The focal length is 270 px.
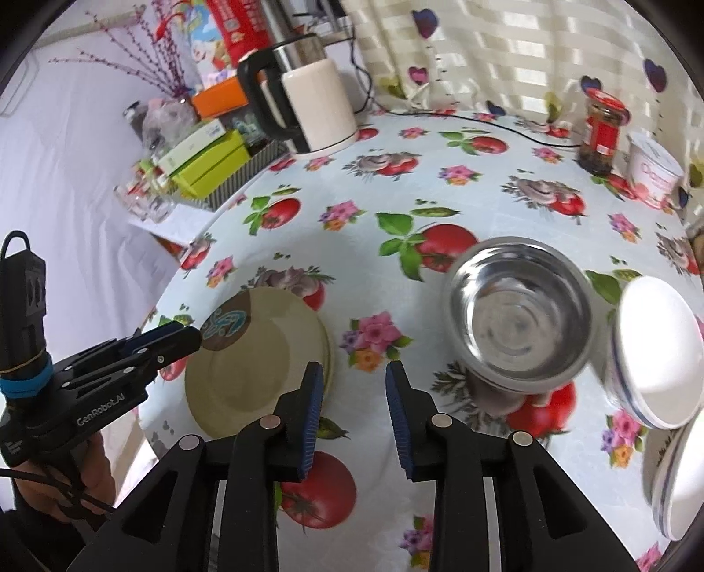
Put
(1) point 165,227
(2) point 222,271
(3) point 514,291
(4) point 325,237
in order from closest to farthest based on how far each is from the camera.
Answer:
1. (3) point 514,291
2. (4) point 325,237
3. (2) point 222,271
4. (1) point 165,227

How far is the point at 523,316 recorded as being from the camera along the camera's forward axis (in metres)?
0.194

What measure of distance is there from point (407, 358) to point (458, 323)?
0.174 feet

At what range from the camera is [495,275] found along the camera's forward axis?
0.202 m

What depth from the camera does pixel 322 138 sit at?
417mm

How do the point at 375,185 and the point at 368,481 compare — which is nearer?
the point at 368,481

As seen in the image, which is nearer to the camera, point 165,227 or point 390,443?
point 390,443

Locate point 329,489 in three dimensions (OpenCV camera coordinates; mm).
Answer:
(-17, 144, 169)

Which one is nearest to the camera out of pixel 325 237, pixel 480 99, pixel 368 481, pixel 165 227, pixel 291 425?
pixel 291 425

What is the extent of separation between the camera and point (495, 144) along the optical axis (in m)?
0.341

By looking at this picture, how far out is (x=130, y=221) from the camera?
75.1cm

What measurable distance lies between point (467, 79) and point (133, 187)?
104.9 centimetres

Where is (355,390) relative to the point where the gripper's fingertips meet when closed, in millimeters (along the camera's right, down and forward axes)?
(3, 36, 79)

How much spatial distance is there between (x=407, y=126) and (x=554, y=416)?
0.517 m

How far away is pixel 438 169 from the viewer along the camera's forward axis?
1.089 ft

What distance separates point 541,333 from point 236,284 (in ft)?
1.093

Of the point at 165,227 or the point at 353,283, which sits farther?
the point at 165,227

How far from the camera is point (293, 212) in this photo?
0.365 metres

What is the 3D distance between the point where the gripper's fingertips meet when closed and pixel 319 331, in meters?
0.091

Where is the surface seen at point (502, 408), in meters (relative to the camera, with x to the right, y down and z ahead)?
(0.111, 0.080, 0.165)

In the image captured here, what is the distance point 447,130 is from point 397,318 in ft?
1.261

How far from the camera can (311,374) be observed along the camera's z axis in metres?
0.108

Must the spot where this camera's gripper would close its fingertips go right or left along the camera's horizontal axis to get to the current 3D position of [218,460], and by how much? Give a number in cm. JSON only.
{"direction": "left", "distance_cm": 4.1}

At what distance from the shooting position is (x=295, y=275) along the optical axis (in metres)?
0.296

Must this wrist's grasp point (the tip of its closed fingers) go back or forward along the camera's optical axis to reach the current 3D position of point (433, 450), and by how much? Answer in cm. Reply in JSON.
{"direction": "back", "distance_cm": 6.2}

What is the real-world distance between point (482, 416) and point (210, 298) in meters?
0.334

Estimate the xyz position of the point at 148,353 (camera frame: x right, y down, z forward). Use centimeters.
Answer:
(-12.1, 3.2, 12.6)
